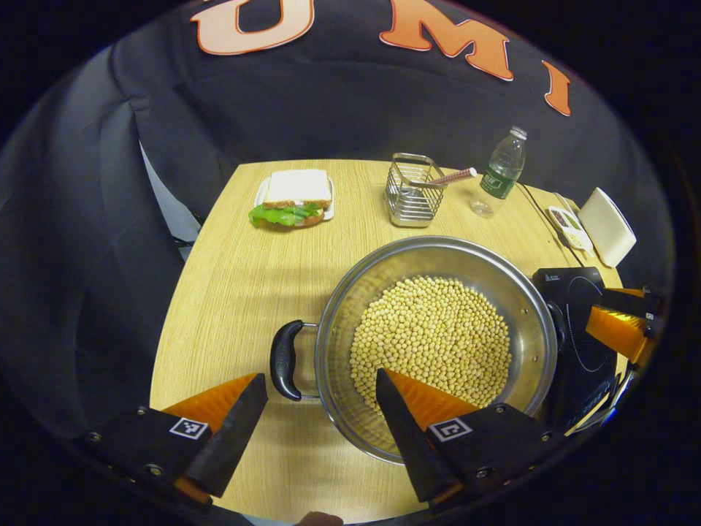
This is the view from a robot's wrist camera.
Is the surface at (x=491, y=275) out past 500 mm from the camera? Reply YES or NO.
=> NO.
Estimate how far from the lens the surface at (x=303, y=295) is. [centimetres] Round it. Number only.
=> 29
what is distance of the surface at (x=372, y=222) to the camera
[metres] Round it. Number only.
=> 0.37
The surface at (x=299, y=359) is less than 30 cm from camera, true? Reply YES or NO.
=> YES.
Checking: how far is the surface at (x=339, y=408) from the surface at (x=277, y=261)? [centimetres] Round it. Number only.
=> 24
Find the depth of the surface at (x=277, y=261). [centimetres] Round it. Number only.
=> 32
